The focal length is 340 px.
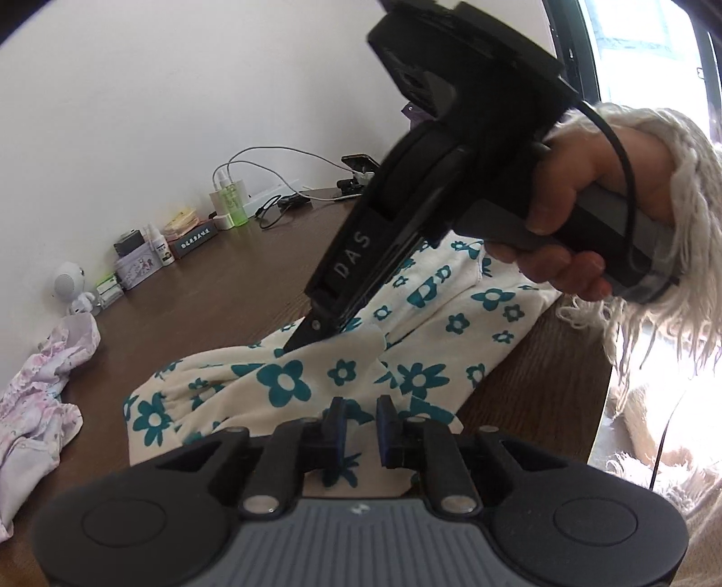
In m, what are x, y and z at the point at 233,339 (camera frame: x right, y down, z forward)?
(-0.114, 0.011, 0.286)

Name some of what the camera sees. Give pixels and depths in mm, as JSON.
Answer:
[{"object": "brown wooden table", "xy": [217, 298], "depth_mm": 370}]

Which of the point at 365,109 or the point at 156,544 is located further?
the point at 365,109

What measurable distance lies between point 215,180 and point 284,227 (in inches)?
13.75

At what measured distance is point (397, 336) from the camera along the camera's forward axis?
0.678ft

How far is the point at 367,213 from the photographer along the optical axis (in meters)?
0.11

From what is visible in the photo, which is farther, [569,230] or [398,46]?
[569,230]

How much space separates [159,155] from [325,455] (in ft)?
2.58

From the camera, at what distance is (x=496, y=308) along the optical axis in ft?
0.66

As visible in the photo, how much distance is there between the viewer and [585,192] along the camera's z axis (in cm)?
11.4

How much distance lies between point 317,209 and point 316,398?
0.47m

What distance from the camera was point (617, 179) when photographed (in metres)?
0.10

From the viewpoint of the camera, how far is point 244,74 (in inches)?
25.47

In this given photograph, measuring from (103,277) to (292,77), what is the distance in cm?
72.4

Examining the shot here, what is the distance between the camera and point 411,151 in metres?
0.10

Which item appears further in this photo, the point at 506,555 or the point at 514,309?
the point at 514,309

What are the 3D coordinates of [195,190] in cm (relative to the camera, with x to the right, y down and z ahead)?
(-38.9, -32.2, 67.7)

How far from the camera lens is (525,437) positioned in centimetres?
14.3
